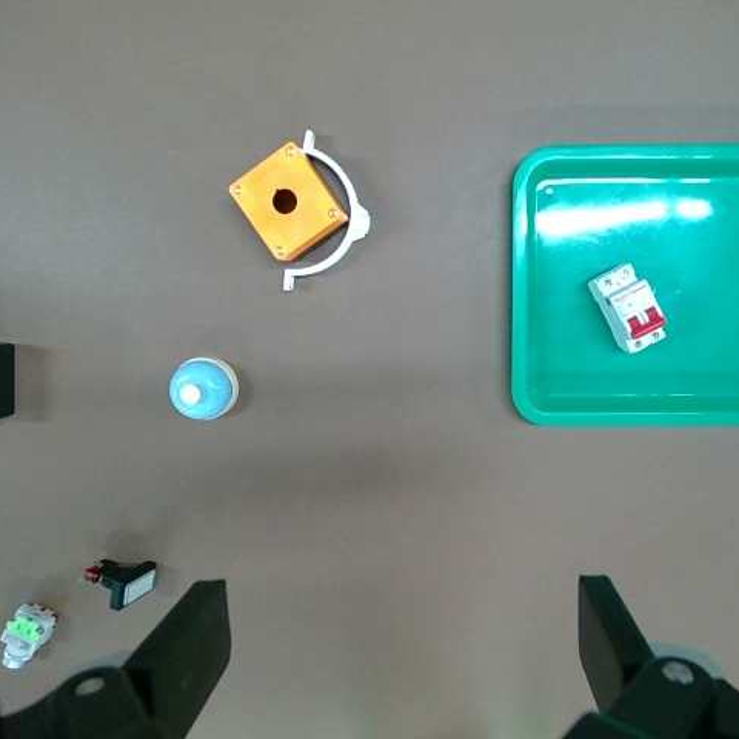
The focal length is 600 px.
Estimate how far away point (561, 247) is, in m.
0.581
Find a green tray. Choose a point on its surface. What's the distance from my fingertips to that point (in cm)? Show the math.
Where the fingertips would meet: at (403, 588), depth ≈ 16.4 cm
Green tray: at (539, 385), depth ≈ 60.1 cm
Forward = object depth - fingertip depth = 60.1 - 16.4 = 43.7 cm
Right of the fingertips ≈ 10.9 cm
Down from the fingertips ≈ -4.6 cm
Distance = sqrt(forward^2 + right^2 + down^2) = sqrt(43.7^2 + 10.9^2 + (-4.6)^2) = 45.3 cm
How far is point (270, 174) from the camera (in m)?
0.516
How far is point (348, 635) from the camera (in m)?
0.649
